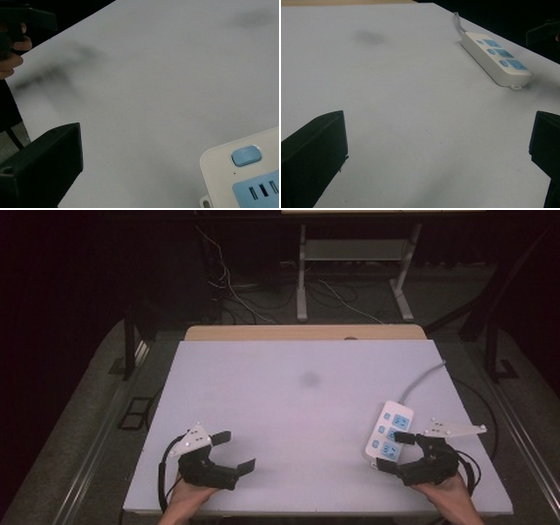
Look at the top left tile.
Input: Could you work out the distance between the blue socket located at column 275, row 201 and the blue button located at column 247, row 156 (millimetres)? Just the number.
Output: 32
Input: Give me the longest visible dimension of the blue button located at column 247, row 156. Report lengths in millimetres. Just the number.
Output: 19
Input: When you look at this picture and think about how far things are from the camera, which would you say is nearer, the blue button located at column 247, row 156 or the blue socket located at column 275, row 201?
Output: blue socket
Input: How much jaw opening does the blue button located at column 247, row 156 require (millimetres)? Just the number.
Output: 11
